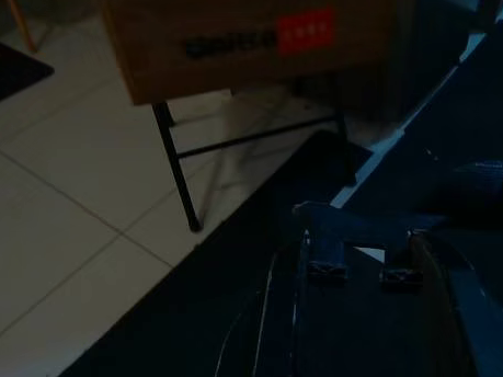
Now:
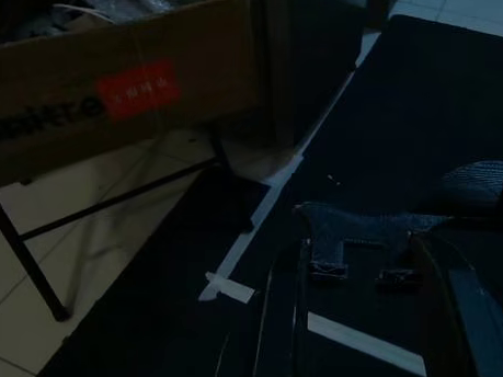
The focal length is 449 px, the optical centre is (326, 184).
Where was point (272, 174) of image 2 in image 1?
[376, 142]
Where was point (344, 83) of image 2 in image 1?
[447, 75]
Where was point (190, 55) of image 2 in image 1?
[347, 7]
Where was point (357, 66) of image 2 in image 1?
[461, 61]
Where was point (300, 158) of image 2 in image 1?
[402, 133]
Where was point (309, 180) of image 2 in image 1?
[409, 151]
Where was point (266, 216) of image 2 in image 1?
[368, 176]
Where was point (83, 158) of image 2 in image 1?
[252, 82]
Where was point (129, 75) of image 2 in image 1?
[301, 16]
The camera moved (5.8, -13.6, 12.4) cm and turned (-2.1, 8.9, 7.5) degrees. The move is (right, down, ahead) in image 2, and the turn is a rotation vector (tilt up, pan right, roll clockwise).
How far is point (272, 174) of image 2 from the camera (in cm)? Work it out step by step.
Same point in image 1: (376, 142)
Lens distortion: small
With the camera's turn undone = (376, 142) rotated by (2.1, -8.9, -7.5) degrees = (299, 124)
Disparity in y = 124 - 174 = -50 px
Pixels from centre = 124 - 184 = -60 px
Depth = (focal length × move down - pixels from centre × move ahead) / disparity = (449 × (-13.6) - (-60) × 12.4) / (-50) = (-6106.4 - (-744)) / (-50) = -5362.4 / (-50) = 107.2 cm
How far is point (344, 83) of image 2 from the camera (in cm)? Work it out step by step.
Same point in image 1: (447, 75)
Lens distortion: small
With the camera's turn undone = (447, 75) rotated by (2.1, -8.9, -7.5) degrees = (360, 50)
Disparity in y = 50 - 83 = -33 px
Pixels from centre = 50 - 184 = -134 px
Depth = (focal length × move down - pixels from centre × move ahead) / disparity = (449 × (-13.6) - (-134) × 12.4) / (-33) = (-6106.4 - (-1661.6)) / (-33) = -4444.8 / (-33) = 134.7 cm
